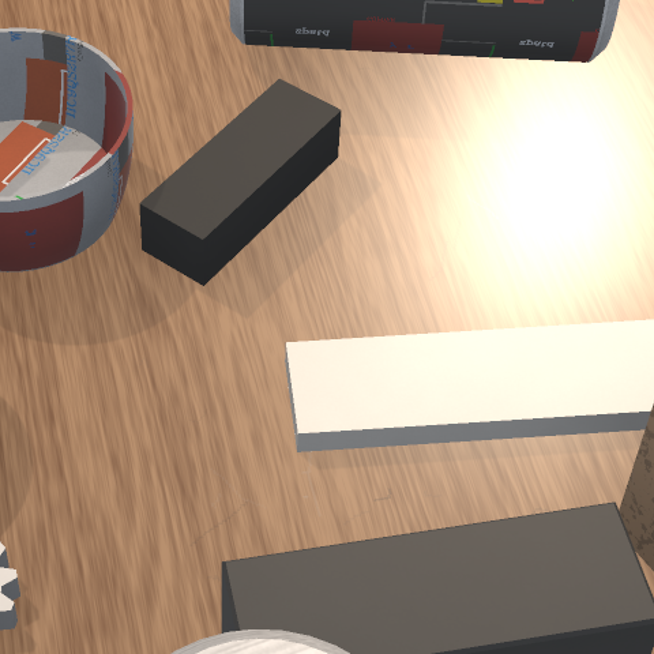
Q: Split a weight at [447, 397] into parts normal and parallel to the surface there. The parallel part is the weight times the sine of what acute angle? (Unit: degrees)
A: 0
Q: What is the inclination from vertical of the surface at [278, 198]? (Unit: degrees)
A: 0
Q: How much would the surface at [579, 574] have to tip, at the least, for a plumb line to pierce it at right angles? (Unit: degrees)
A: 0
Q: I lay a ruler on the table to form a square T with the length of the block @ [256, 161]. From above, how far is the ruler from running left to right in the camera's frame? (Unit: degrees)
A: 32
